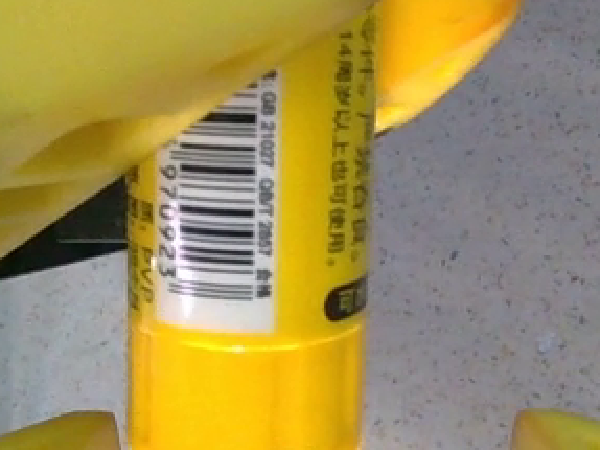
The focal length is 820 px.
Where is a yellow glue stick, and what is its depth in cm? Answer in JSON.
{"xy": [249, 214], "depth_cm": 7.3}
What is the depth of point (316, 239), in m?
0.075
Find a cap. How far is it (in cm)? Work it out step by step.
Location: (226, 417)
Endpoints: (128, 408), (360, 410)
Size in the image = √((360 − 128)² + (410 − 408)²) = 232 px
Real size ≈ 2.3 cm
Distance from the camera = focal length × real size ÷ size in the image = 820 × 2.3 ÷ 232 = 8.1 cm
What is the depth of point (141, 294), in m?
0.079
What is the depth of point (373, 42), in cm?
7.9
